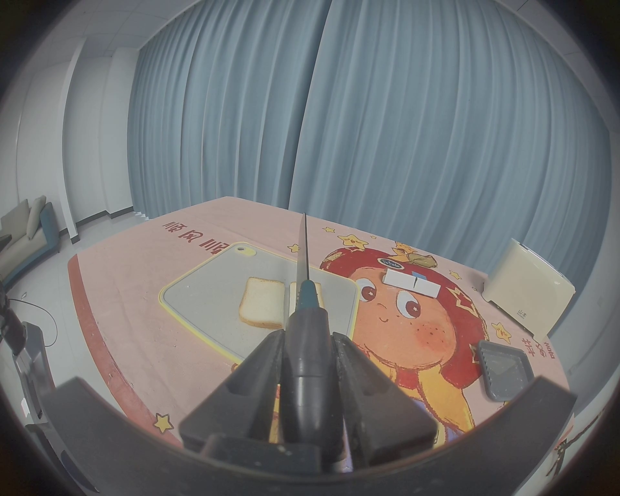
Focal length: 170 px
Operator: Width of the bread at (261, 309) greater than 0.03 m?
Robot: Yes.
